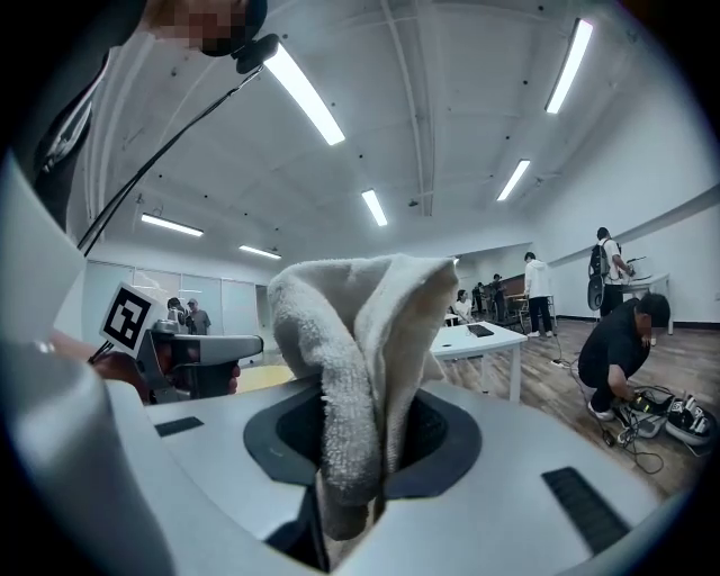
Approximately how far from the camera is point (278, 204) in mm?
3372

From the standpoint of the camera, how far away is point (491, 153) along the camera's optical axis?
214.9cm

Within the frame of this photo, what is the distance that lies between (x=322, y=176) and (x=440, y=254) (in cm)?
334.4

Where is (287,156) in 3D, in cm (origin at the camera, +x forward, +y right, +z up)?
(224.2, -124.2, 218.0)

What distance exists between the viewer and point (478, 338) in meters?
1.02

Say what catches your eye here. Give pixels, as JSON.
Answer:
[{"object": "cloth", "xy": [363, 338]}]

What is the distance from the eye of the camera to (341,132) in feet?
4.39

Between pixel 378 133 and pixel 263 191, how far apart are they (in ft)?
8.02

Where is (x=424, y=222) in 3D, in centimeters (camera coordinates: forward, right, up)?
(434.5, 170.2, 184.7)

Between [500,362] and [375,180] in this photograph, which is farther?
[375,180]

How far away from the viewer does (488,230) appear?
3753 mm

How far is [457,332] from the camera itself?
4.481ft

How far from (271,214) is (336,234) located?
2.04 meters

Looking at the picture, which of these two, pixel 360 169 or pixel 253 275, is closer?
pixel 360 169

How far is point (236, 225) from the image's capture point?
3607mm

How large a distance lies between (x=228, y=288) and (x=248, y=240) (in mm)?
1498

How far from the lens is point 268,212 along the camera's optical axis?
3545mm

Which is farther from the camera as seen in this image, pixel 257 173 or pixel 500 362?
pixel 257 173
